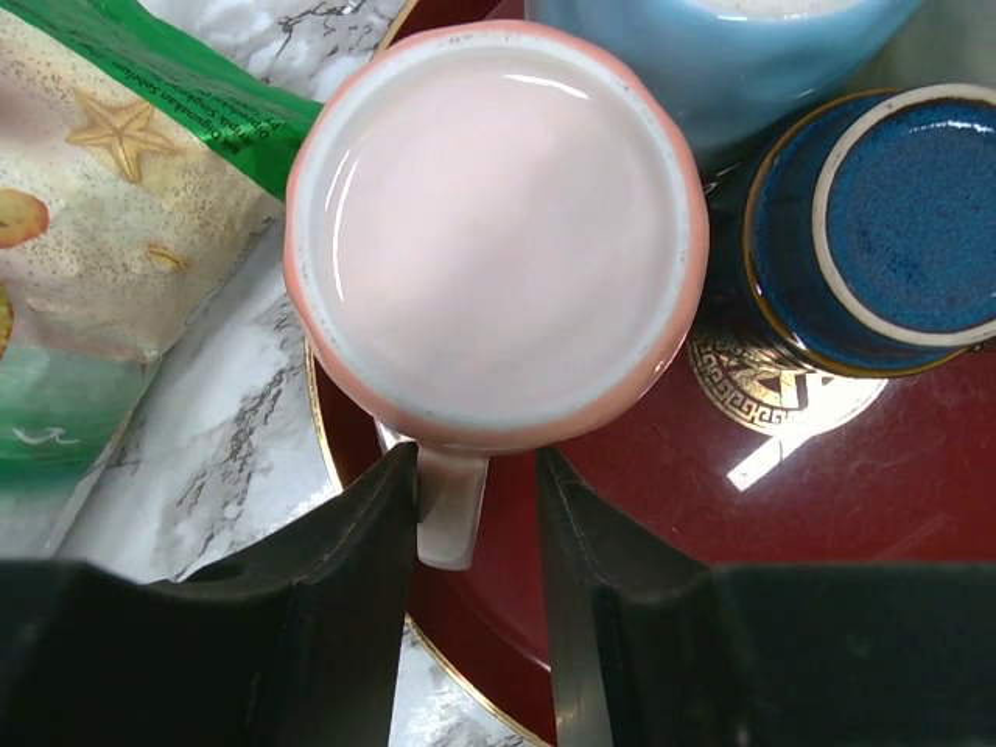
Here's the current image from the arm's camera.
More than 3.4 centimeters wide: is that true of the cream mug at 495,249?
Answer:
yes
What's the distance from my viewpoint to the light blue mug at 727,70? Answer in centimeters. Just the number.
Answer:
11.6
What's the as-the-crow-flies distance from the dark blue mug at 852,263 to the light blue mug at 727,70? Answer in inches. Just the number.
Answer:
1.7
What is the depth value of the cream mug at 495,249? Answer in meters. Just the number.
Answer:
0.109
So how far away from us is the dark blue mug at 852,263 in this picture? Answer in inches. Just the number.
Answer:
4.6
